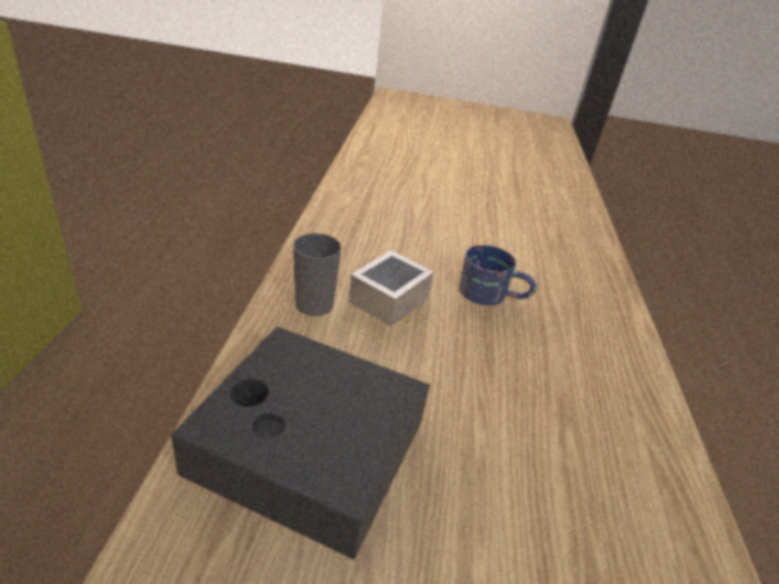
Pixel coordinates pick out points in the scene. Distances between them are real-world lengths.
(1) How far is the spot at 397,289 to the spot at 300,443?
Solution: 33.3 centimeters
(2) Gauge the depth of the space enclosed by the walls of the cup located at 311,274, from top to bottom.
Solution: 9.1 centimeters
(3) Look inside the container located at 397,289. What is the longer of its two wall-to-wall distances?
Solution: 7.0 centimeters
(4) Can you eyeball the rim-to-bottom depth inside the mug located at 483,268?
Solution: 5.7 centimeters
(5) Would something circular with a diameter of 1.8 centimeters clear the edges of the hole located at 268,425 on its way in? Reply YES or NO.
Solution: YES
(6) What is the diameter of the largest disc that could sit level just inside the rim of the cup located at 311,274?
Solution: 5.7 centimeters
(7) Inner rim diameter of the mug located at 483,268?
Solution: 6.9 centimeters
